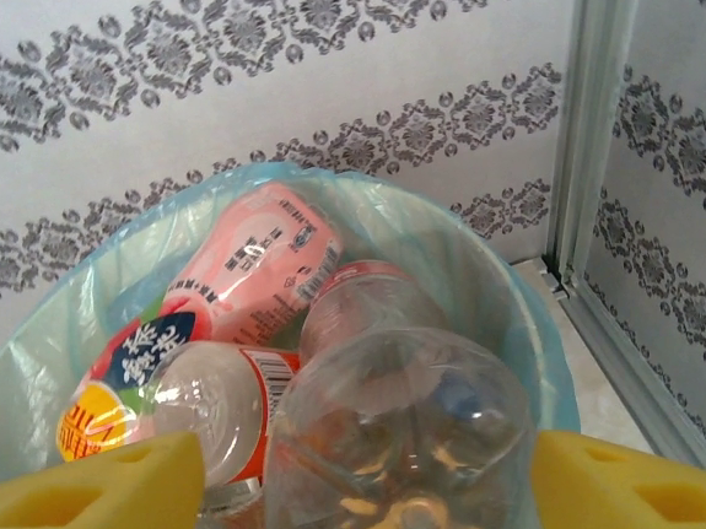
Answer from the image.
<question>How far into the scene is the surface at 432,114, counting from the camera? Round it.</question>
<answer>18 inches</answer>
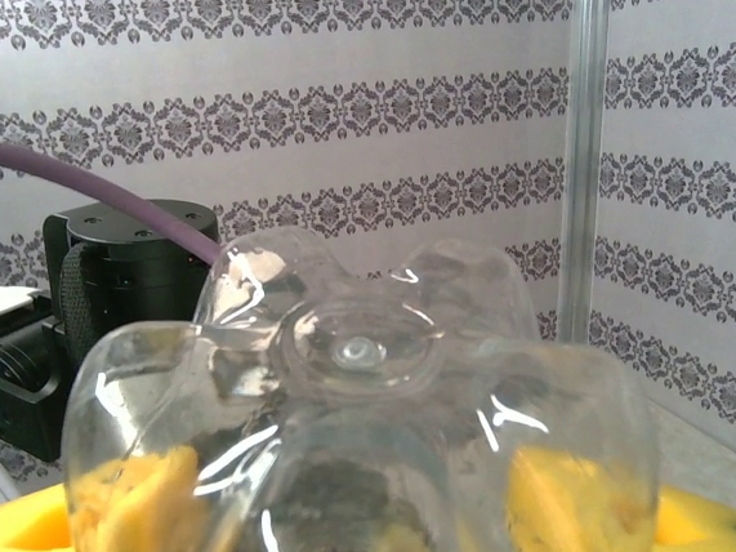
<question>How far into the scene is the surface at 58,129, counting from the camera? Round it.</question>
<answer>23 inches</answer>
